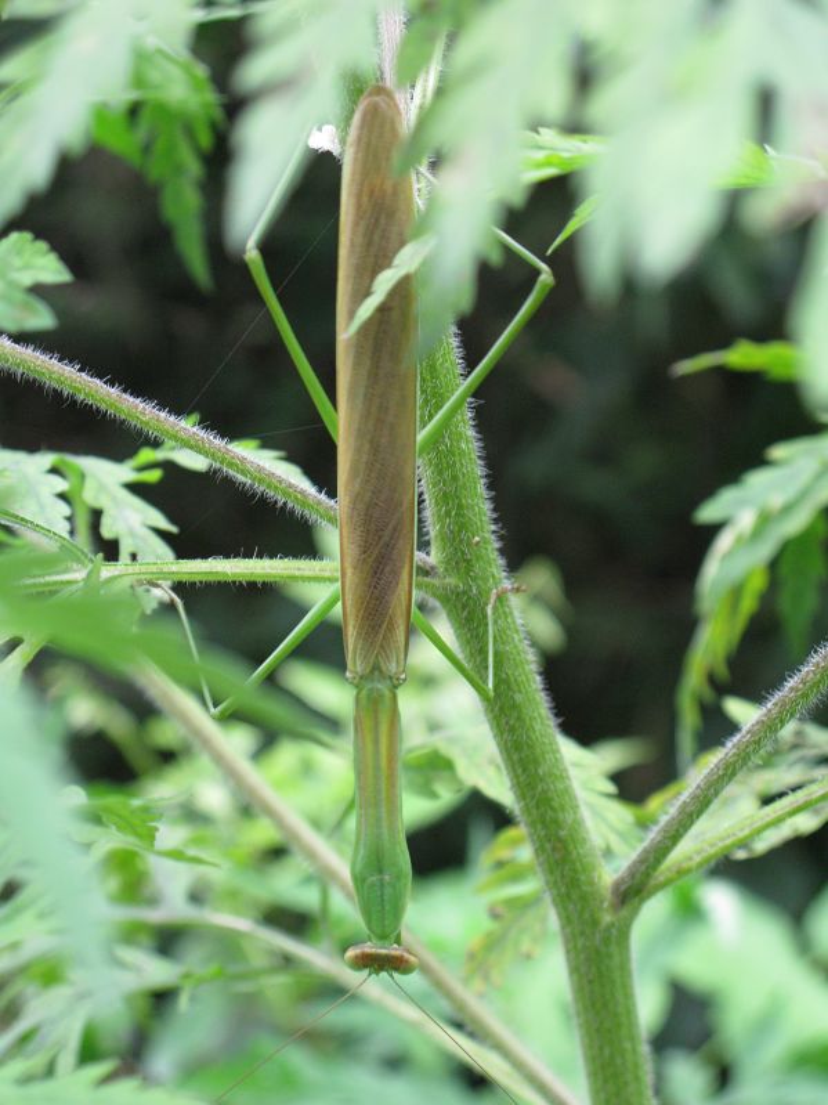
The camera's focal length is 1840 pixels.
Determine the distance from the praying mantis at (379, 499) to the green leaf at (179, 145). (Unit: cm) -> It's about 8.2 cm.
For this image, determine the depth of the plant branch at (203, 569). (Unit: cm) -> Close to 17.0 cm.
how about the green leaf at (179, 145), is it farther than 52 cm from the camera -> nope
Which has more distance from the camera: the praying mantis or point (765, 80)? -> The praying mantis is the more distant one.
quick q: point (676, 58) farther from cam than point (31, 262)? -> nope
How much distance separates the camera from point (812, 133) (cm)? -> I'd estimate 10.8 cm.
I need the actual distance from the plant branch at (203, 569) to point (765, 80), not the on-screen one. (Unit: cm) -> approx 7.8 cm
